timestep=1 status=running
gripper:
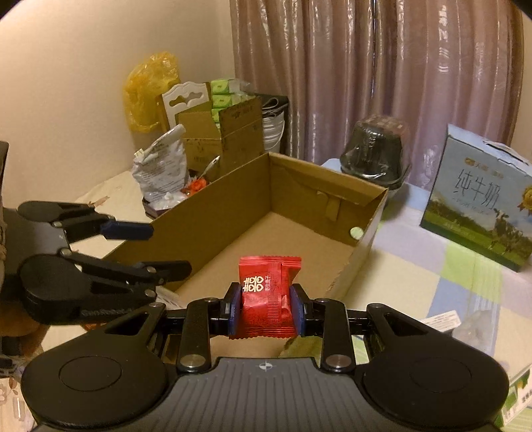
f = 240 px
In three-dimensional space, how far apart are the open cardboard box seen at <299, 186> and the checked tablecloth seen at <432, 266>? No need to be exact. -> Close to 276 mm.
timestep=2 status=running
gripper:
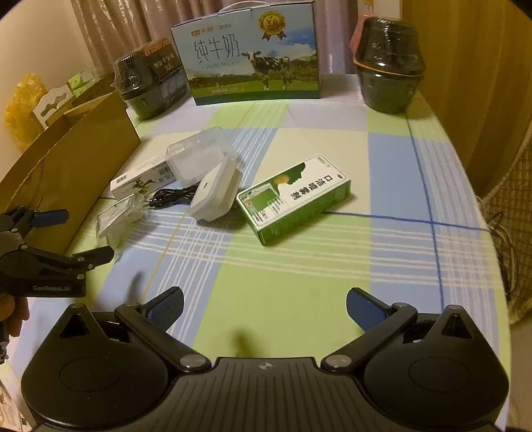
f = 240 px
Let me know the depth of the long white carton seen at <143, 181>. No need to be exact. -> Depth: 320 mm.
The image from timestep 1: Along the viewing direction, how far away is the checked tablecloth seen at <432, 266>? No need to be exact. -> I'd estimate 361 mm.
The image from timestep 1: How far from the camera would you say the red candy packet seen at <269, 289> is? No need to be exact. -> 141 mm from the camera.
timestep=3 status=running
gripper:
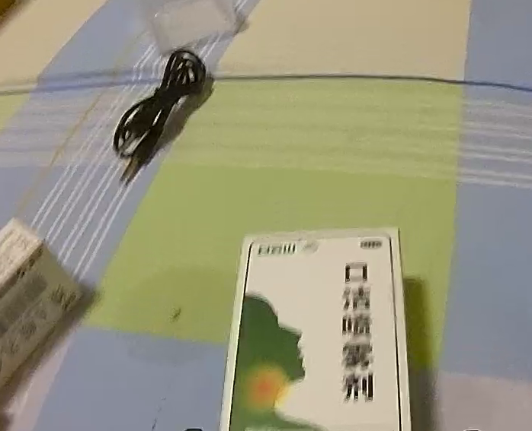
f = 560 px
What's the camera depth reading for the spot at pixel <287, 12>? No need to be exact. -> It's roughly 375 mm from the lens.
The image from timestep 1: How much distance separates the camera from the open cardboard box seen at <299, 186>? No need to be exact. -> 408 mm.
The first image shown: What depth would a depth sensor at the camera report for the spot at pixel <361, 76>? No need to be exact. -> Around 1103 mm.
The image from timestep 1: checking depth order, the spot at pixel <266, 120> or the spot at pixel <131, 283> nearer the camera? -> The spot at pixel <131, 283> is in front.
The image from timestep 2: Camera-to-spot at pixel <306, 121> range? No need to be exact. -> About 385 mm.
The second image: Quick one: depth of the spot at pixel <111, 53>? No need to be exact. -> Roughly 1220 mm from the viewpoint.
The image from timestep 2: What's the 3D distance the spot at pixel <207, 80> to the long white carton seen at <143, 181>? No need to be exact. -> approx 274 mm
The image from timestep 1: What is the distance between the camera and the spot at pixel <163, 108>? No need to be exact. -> It's roughly 1111 mm from the lens.
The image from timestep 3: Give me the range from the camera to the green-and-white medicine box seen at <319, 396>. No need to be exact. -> Around 143 mm.
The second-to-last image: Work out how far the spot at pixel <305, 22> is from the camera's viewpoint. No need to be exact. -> About 304 mm from the camera.
